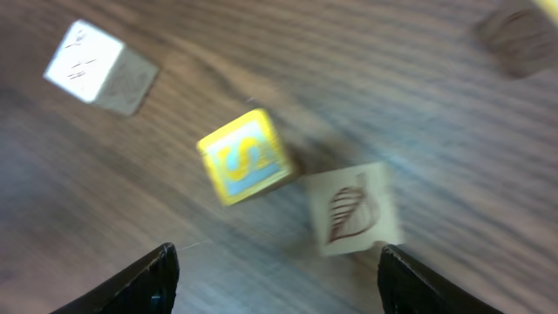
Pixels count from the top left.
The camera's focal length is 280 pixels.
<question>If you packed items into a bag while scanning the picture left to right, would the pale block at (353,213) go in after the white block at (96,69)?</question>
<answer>yes</answer>
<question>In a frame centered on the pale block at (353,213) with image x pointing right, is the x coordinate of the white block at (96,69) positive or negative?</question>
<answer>negative</answer>
